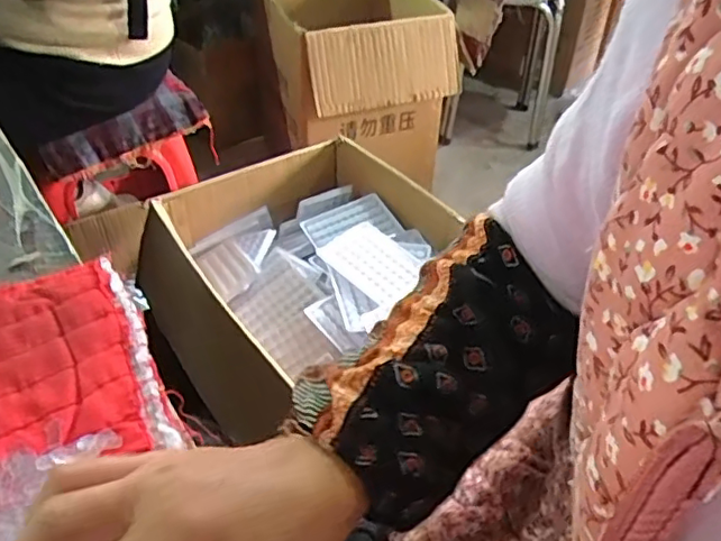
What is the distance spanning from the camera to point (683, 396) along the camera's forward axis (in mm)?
162

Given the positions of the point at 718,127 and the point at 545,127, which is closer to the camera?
the point at 718,127

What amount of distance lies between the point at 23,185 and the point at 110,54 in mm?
600

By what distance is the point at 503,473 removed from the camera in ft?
1.32

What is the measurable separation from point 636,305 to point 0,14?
113.1 cm

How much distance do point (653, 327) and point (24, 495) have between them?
29.6 cm

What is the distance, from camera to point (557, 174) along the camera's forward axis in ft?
0.99

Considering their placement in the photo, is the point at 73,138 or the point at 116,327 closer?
the point at 116,327

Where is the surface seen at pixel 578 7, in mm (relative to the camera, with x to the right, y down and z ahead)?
(688, -830, 2054)

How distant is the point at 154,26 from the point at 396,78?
56.7 centimetres

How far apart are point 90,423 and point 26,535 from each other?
10.9 centimetres

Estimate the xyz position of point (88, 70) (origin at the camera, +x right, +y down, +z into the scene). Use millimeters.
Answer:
(-444, -327, 1064)

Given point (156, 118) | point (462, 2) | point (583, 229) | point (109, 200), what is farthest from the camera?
point (462, 2)

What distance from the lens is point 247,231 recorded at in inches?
38.75

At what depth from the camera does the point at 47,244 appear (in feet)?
1.59

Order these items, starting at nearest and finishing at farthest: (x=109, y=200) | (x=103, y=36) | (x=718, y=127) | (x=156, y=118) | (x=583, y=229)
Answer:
(x=718, y=127) → (x=583, y=229) → (x=103, y=36) → (x=156, y=118) → (x=109, y=200)

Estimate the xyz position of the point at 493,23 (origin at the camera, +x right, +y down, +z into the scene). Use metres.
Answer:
(0.363, -0.676, 1.780)

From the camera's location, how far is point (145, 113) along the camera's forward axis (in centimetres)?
119.5

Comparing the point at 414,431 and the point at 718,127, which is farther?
the point at 414,431

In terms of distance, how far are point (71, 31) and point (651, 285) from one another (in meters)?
1.08

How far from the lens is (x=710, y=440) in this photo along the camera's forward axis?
0.481 ft

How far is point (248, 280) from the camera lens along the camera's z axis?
2.869 feet

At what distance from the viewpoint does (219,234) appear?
991mm
